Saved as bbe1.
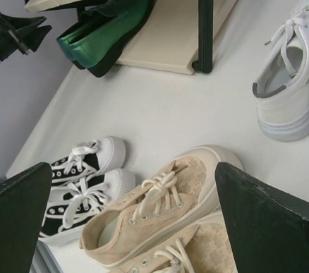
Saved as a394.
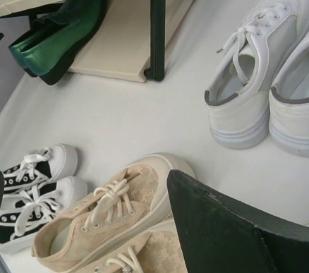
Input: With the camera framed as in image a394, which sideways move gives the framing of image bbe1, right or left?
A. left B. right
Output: A. left
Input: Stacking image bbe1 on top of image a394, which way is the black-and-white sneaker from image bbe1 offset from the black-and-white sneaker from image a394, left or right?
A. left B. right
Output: B. right
